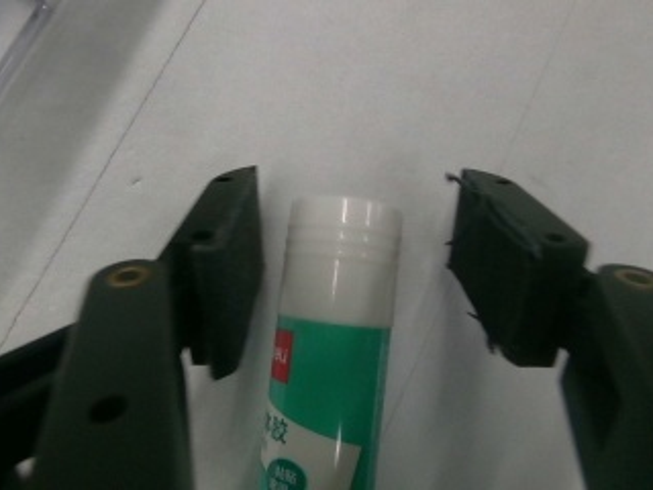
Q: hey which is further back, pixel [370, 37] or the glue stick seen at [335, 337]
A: pixel [370, 37]
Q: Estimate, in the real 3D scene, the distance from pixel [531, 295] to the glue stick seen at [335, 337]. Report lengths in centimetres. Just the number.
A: 3.6
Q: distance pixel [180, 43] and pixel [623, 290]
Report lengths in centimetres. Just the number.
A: 11.3
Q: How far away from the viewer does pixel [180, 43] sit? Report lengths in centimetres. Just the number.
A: 11.5
